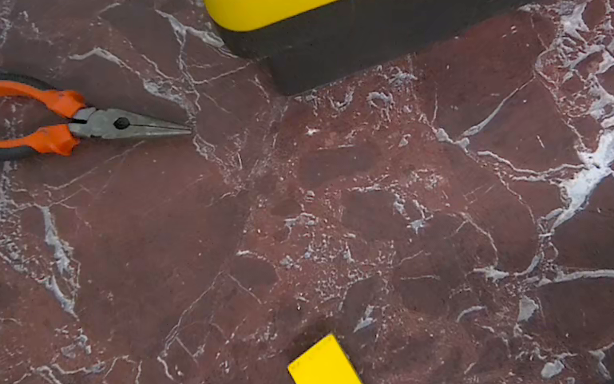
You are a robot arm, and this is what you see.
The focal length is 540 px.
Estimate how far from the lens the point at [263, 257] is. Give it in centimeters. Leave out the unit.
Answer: 33.3
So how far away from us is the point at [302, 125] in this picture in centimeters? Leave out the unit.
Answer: 34.5
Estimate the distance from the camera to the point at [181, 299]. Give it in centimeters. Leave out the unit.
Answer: 33.3
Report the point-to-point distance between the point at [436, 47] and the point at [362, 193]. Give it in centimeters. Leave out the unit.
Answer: 10.5
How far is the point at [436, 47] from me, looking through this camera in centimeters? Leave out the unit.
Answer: 34.7
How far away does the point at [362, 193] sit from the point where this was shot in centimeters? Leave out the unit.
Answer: 33.4
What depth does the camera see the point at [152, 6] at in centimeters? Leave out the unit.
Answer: 36.9
